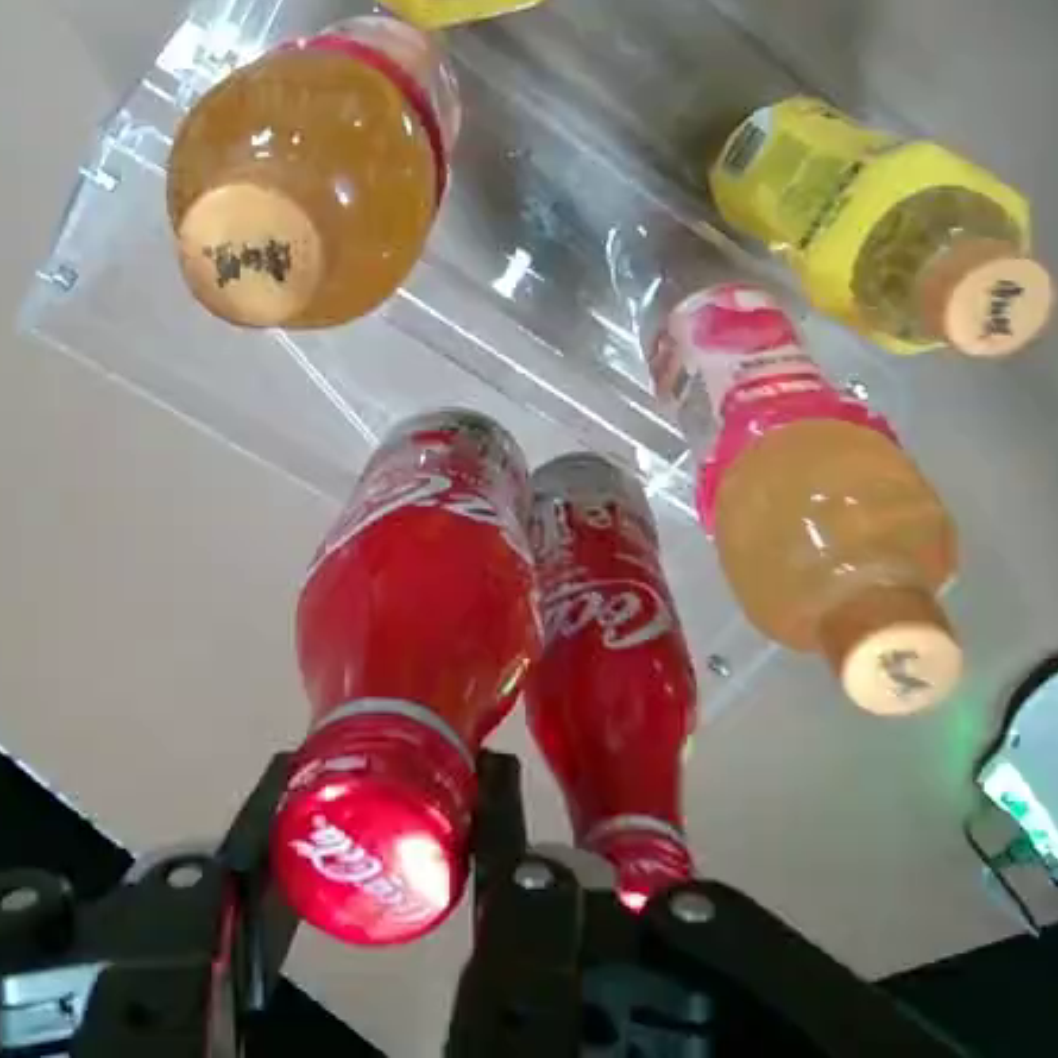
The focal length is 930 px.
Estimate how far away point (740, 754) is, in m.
0.640
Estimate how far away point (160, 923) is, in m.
0.099
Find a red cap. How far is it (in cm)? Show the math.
Position in the image: (374, 819)
Edge pixels: (361, 945), (382, 713)
Apparent size = sqrt((382 - 361)^2 + (945 - 713)^2) = 233 px
Actual size: about 3.2 cm
Distance = focal length * actual size / apparent size = 930 * 3.2 / 233 = 12.8 cm
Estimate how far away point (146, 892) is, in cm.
10.5
